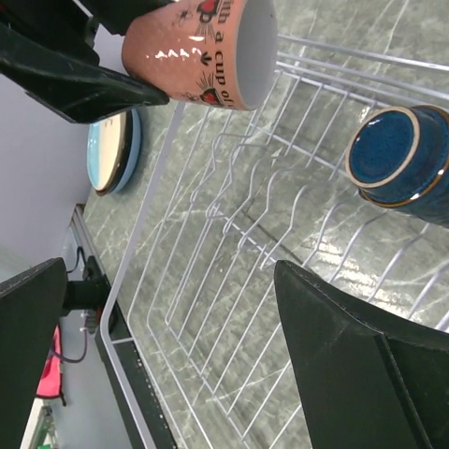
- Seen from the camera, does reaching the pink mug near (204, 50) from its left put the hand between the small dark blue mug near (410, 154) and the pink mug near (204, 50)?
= no
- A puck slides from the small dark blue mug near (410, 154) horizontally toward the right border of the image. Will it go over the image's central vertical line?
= no
